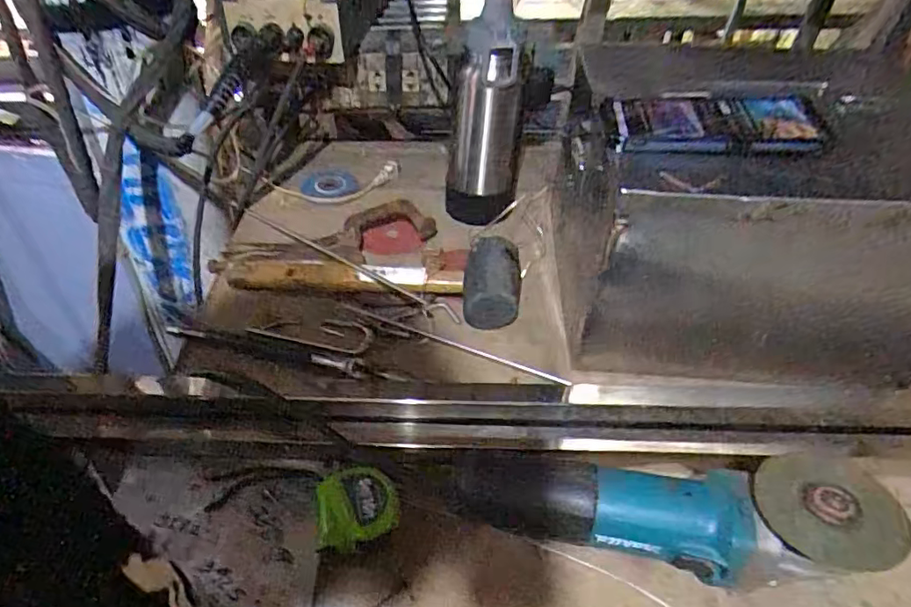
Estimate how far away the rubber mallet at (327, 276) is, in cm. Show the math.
Opposite edges: (226, 282), (520, 282)
True span ~ 35.1 cm
Span in pixels = 520 - 226 = 294 px
Focal length ~ 580 px
Distance = focal length * true span / span in pixels = 580 * 35.1 / 294 = 69.2 cm
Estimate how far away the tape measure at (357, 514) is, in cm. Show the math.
Opposite edges: (353, 466), (353, 550)
True span ~ 6.9 cm
Span in pixels = 550 - 466 = 84 px
Distance = focal length * true span / span in pixels = 580 * 6.9 / 84 = 47.6 cm
